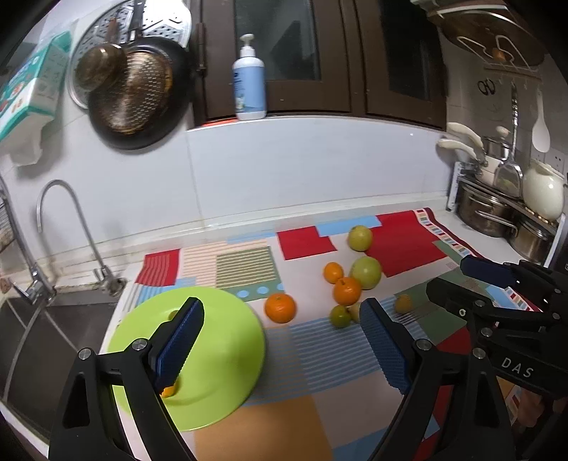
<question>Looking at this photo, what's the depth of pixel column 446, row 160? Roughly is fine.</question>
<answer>Around 49 centimetres</answer>
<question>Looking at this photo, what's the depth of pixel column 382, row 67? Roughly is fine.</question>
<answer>Around 39 centimetres</answer>
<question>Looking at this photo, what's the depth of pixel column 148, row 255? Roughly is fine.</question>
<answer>Around 41 centimetres</answer>
